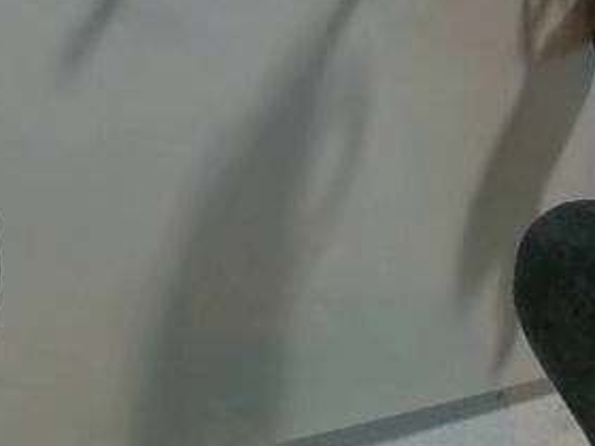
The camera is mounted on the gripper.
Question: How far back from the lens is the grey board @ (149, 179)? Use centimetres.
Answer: 21.4 cm.

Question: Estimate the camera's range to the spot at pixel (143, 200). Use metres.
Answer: 0.215 m.

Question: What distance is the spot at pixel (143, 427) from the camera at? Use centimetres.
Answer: 24.0 cm.

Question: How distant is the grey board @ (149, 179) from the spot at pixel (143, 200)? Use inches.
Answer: 0.2 in.

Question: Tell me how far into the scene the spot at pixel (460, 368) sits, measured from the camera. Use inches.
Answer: 11.3 in.

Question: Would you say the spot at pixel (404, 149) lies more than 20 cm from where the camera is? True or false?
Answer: True.

